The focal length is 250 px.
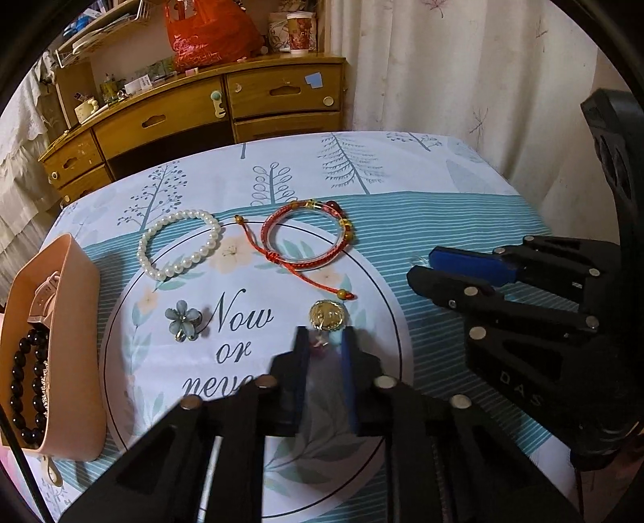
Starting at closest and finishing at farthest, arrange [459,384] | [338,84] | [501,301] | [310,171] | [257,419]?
[257,419], [501,301], [459,384], [310,171], [338,84]

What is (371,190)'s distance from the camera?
20.7cm

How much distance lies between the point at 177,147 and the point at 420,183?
775mm

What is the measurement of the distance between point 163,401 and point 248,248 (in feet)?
0.381

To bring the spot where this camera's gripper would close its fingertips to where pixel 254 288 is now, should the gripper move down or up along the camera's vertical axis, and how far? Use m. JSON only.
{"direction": "up", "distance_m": 0.025}

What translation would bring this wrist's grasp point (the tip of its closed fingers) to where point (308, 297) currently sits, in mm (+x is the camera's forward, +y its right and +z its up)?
(15, -7, 20)

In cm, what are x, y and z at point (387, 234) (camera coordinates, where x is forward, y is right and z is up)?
(17.6, 4.9, 2.8)

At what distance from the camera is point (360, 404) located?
67mm

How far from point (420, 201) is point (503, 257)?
104mm

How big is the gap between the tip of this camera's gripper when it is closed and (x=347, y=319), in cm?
1.9

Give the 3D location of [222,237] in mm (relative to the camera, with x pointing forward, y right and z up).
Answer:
(174, -73, 27)

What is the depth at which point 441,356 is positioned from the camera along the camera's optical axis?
12.3cm

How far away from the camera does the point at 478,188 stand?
8.75 inches

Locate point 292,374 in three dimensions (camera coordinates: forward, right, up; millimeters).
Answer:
(78, -9, -34)

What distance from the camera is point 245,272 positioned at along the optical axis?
0.156 metres

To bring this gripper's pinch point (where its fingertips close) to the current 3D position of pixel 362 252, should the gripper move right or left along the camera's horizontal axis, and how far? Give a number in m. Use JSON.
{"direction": "right", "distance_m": 0.029}

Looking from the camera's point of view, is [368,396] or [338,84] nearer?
[368,396]

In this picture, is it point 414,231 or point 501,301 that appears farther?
point 414,231

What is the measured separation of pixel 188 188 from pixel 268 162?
0.287ft

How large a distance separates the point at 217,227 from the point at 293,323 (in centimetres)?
9.7

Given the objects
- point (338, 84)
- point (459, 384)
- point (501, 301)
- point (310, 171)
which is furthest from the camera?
point (338, 84)

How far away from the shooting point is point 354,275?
15.5cm

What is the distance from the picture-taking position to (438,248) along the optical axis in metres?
0.147

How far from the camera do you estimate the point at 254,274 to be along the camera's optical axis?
6.11 inches

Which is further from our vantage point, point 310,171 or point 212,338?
point 310,171

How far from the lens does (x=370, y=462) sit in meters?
0.092

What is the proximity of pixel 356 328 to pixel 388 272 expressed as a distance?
45 mm
